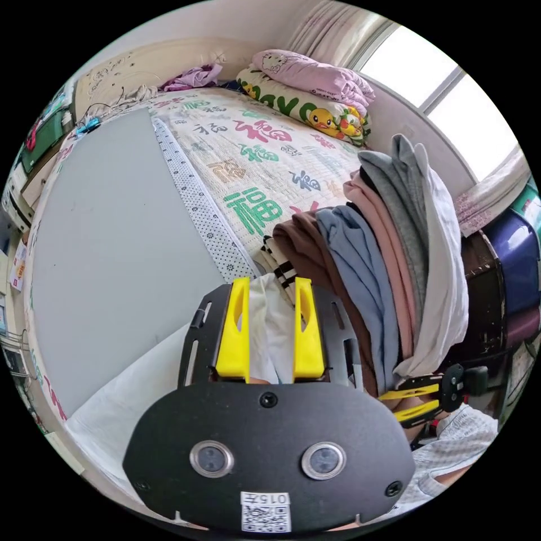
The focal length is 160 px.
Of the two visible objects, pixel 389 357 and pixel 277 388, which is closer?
pixel 277 388

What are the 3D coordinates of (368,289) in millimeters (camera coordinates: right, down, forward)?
(186, 27, 277)

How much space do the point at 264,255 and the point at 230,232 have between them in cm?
8.3

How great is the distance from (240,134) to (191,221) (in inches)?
19.19

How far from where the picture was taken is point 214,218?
30.7 centimetres

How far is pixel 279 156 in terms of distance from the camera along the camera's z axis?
472 millimetres

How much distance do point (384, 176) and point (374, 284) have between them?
0.695 ft

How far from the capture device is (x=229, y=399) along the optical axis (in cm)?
4.5

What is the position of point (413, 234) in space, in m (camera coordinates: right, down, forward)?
(0.247, -0.073, 0.207)

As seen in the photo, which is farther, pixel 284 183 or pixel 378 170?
pixel 284 183

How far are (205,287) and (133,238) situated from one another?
0.625 feet

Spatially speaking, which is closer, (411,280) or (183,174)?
(411,280)

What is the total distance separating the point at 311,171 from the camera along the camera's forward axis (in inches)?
19.38

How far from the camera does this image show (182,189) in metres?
0.309

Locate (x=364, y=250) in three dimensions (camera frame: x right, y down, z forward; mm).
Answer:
(167, -47, 260)

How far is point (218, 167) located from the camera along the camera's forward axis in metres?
0.370

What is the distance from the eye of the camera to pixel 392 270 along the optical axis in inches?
9.50

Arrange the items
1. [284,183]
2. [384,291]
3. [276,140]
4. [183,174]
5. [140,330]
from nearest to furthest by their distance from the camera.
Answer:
[140,330]
[384,291]
[183,174]
[284,183]
[276,140]

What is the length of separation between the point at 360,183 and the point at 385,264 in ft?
0.540

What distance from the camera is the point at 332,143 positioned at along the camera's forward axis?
0.744m

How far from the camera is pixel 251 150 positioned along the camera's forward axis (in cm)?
44.4

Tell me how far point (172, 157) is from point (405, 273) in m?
0.653

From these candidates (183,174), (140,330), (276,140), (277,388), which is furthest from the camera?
(276,140)
